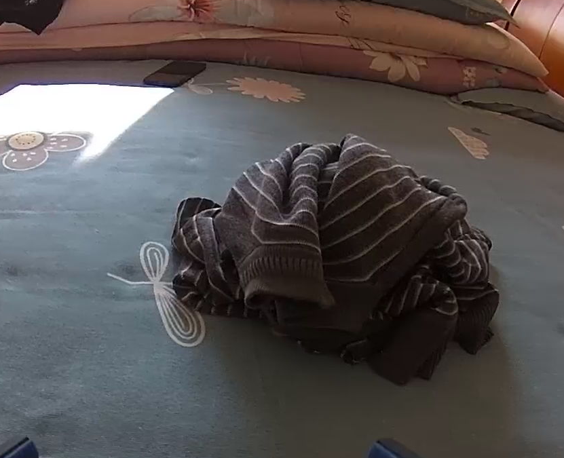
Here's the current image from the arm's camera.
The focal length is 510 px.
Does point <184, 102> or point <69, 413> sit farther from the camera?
point <184, 102>
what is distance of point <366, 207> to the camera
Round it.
38 cm
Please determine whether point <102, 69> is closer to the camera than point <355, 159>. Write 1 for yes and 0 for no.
0
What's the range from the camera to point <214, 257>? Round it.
41 cm
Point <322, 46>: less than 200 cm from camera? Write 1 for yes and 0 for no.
1
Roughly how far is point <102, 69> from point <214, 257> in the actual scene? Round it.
76 cm
